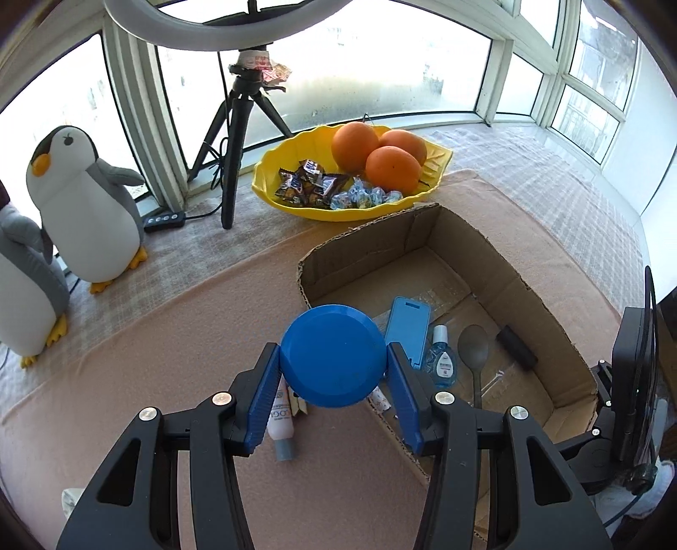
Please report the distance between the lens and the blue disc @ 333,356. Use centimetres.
10.6
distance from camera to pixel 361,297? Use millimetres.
240
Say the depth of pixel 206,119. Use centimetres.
29.7
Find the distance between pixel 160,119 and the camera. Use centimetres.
22.6
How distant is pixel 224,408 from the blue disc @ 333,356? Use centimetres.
5.1
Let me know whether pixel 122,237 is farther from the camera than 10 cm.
Yes
